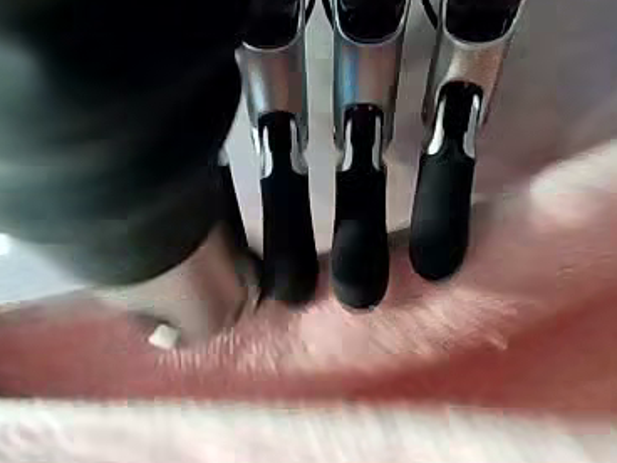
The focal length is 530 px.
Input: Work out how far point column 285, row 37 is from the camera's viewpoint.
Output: 11.9 cm
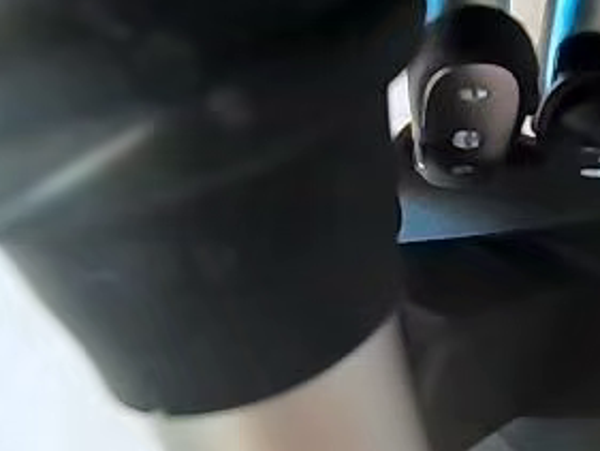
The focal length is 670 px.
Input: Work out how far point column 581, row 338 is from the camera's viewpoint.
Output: 14.8 cm
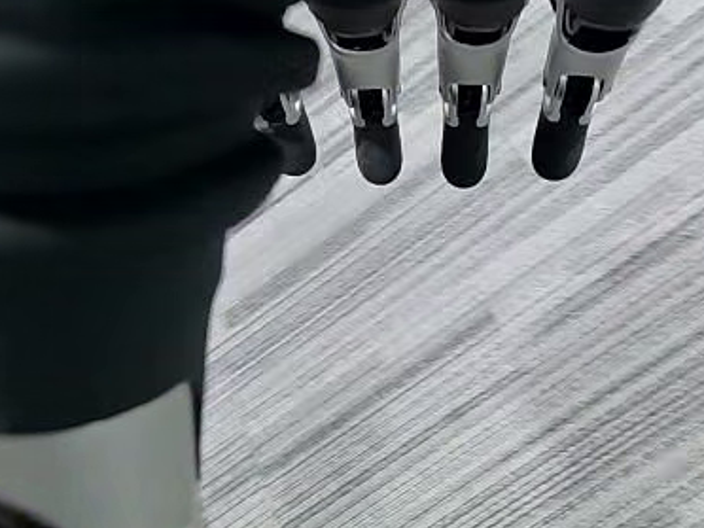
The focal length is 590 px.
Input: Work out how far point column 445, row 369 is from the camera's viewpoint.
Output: 68.3 cm
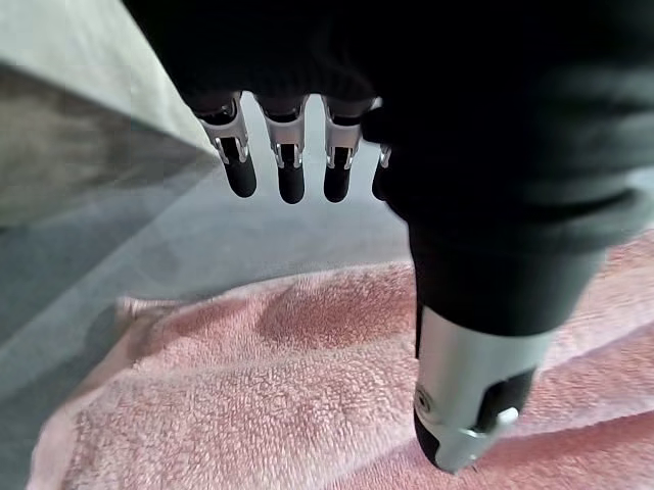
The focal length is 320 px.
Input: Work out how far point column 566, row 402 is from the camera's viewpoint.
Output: 15.0 cm
